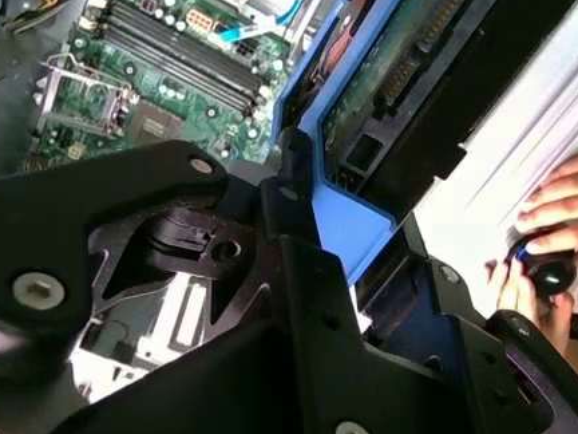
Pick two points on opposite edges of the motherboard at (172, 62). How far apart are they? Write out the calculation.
True span ~ 19.0 cm
Opposite edges: (46, 67), (288, 58)
Span in the image = sqrt((288 - 46)**2 + (67 - 58)**2) = 242 px
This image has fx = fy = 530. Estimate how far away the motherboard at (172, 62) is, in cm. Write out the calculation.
Distance = focal length * true span / span in the image = 530 * 19.0 / 242 = 41.6 cm
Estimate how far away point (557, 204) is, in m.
0.474
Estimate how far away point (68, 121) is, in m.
0.444
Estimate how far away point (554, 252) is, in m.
0.490
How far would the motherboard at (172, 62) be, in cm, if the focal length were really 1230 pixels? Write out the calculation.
Distance = focal length * true span / span in the image = 1230 * 19.0 / 242 = 96.6 cm
